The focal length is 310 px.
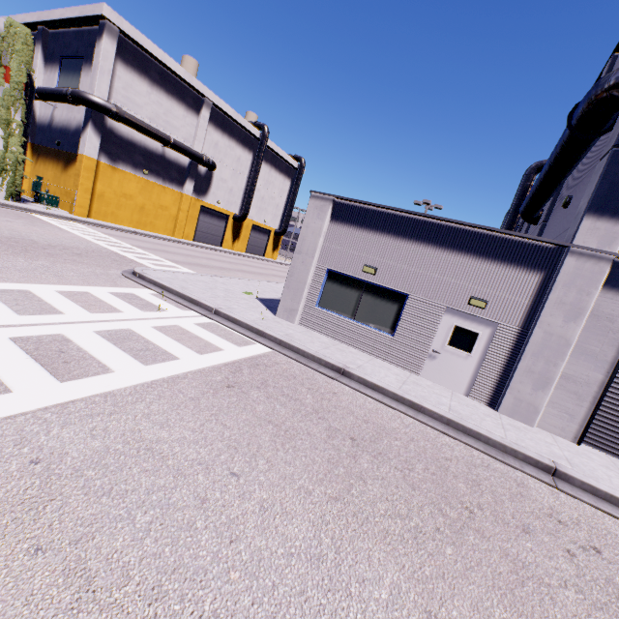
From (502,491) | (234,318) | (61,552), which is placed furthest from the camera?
(234,318)

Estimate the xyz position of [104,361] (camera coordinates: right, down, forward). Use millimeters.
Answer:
(-3806, 963, 5758)

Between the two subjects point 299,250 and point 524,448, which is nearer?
point 524,448

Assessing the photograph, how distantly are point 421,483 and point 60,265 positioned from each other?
515 inches

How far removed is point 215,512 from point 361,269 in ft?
28.8

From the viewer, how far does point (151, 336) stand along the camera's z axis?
749 cm

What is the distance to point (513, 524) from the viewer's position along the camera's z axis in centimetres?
473

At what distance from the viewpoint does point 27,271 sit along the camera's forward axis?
939 cm

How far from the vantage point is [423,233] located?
9930mm

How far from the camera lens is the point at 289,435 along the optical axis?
17.1ft

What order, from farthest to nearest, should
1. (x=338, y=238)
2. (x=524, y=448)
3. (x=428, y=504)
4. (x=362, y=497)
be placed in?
(x=338, y=238) > (x=524, y=448) > (x=428, y=504) > (x=362, y=497)

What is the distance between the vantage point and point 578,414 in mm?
8258

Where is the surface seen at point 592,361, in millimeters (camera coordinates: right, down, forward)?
(7412, 1356, 8109)

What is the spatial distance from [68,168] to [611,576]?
37.8m

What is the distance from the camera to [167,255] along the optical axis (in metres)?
21.5

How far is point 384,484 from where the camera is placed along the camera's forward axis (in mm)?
4746

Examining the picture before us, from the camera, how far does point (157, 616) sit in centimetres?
240

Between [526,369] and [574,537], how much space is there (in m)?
4.57

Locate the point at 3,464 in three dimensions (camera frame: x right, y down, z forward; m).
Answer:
(-3.18, 1.61, 3.21)

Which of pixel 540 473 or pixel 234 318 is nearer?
pixel 540 473

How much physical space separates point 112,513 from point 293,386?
4.38 m

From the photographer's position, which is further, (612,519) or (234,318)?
(234,318)

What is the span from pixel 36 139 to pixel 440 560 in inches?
1675
